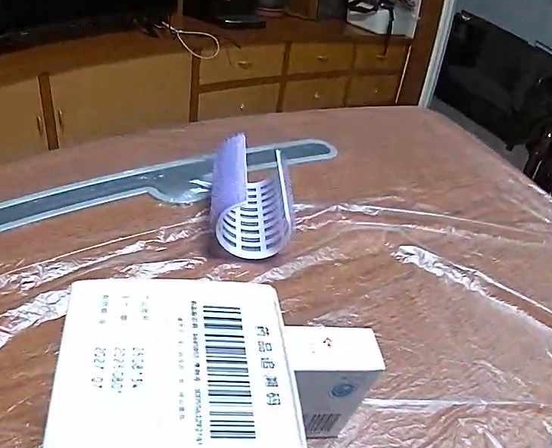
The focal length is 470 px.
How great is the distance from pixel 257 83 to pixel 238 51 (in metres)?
0.194

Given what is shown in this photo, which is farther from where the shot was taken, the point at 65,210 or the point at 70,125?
the point at 70,125

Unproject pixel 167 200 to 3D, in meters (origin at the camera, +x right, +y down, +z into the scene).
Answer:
(-0.061, -0.014, 0.263)

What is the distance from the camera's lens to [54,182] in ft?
0.859

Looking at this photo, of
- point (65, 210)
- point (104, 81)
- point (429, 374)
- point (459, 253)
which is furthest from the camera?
point (104, 81)

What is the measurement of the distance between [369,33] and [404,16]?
26.2 cm

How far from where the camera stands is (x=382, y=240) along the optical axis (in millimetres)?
272

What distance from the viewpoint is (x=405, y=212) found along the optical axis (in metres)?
0.303

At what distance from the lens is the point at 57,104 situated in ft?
4.519

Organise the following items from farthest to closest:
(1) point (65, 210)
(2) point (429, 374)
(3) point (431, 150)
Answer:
1. (3) point (431, 150)
2. (1) point (65, 210)
3. (2) point (429, 374)

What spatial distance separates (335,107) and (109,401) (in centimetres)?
235.7

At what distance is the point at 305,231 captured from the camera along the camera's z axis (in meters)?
0.263

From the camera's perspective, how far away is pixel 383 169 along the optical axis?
347mm

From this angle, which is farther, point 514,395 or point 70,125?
point 70,125

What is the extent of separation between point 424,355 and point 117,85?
1.515 metres

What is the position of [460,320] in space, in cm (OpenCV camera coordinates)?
(10.0, 4.6, 23.3)

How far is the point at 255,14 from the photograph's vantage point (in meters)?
1.886

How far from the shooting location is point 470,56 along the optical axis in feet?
10.338

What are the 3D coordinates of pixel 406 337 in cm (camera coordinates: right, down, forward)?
(6.4, 5.1, 21.4)

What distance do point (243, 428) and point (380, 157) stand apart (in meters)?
0.317

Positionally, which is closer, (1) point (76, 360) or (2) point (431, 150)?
(1) point (76, 360)

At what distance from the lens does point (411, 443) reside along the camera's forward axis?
16.9 centimetres

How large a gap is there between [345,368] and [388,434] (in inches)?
2.30
